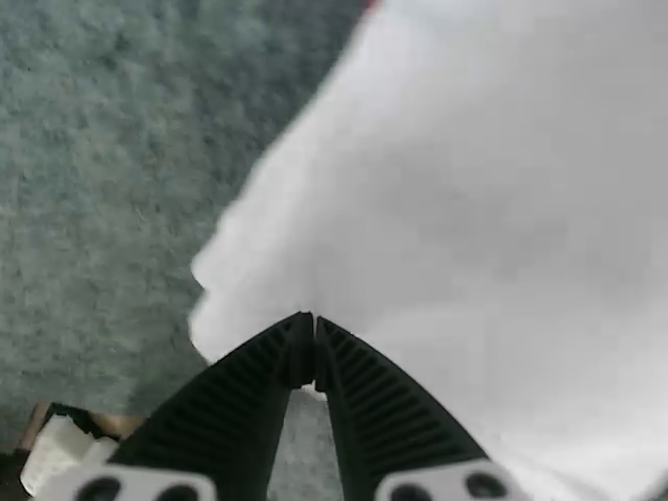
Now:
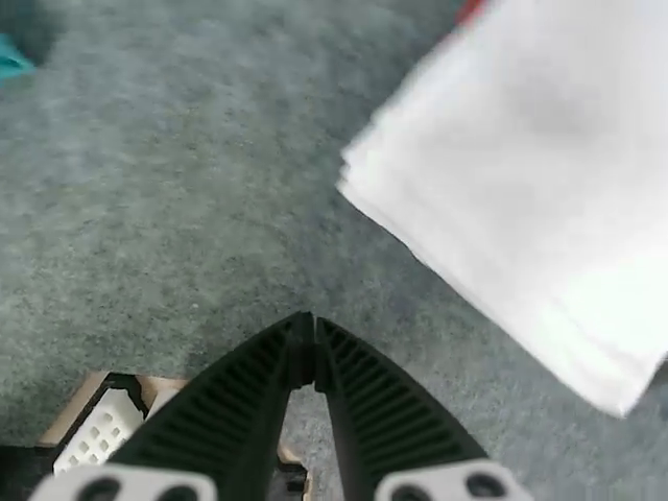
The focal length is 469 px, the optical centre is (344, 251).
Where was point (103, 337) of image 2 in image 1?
[37, 373]
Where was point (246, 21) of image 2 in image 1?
[88, 51]
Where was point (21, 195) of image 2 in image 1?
out of view
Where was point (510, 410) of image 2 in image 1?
hidden
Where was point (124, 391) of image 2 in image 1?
[68, 418]
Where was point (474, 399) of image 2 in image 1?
hidden
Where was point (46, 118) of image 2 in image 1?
out of view
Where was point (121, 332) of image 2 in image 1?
[51, 369]
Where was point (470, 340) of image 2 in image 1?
hidden
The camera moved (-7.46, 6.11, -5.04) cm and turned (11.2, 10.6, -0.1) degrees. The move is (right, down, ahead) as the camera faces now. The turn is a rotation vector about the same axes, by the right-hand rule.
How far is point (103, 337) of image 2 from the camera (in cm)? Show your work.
Same point in image 1: (37, 373)
Lens distortion: small
Without the rotation = (37, 373) rotated by (-11.2, -10.6, 0.1) degrees = (-142, 508)
Parallax in x = -142 - 103 = -245 px
Pixels from centre = -142 - 344 = -486 px
Depth = (focal length · move right - pixels from centre · move ahead) / parallax = (469 · (-7.46) - (-486) · (-5.04)) / (-245) = (-3498.74 - 2449.44) / (-245) = -5948.18 / (-245) = 24.3 cm
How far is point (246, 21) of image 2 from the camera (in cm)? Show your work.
Same point in image 1: (88, 51)
Lens distortion: small
Without the rotation = (88, 51) rotated by (-11.2, -10.6, 0.1) degrees = (-16, 134)
Parallax in x = -16 - 246 = -262 px
Pixels from centre = -16 - 344 = -360 px
Depth = (focal length · move right - pixels from centre · move ahead) / parallax = (469 · (-7.46) - (-360) · (-5.04)) / (-262) = (-3498.74 - 1814.4) / (-262) = -5313.14 / (-262) = 20.3 cm
